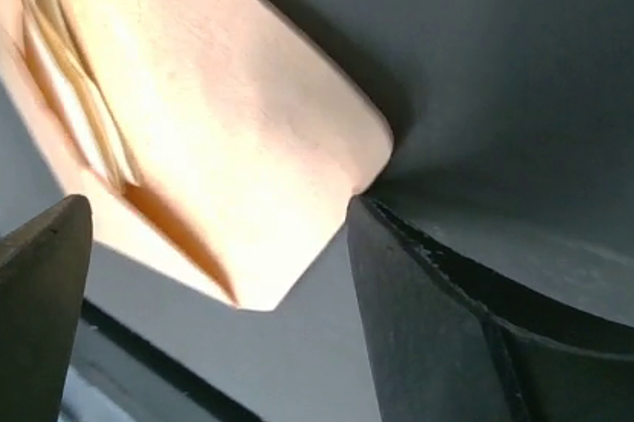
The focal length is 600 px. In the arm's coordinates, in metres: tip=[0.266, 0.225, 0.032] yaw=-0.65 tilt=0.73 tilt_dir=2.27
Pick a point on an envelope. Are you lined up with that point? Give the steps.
Envelope: at (176, 104)
Spot straight below the gripper: (269, 165)
Error right in the image ≈ -0.032 m
Error up in the image ≈ 0.004 m
Image right, in the arm's axes = (cos(yaw), sin(yaw)) = (cos(-0.65), sin(-0.65)) = (0.796, -0.605)
Image up, in the arm's axes = (-sin(yaw), cos(yaw)) = (0.605, 0.796)
Move = error right × image right + error up × image up = -0.032 × (0.796, -0.605) + 0.004 × (0.605, 0.796) = (-0.023, 0.023) m
New position = tip + move = (0.266, 0.225) + (-0.023, 0.023) = (0.243, 0.248) m
Length of the move = √((-0.023)² + 0.023²) = 0.033 m
Lined up (within 0.02 m)? 0.033 ≥ 0.02, so no
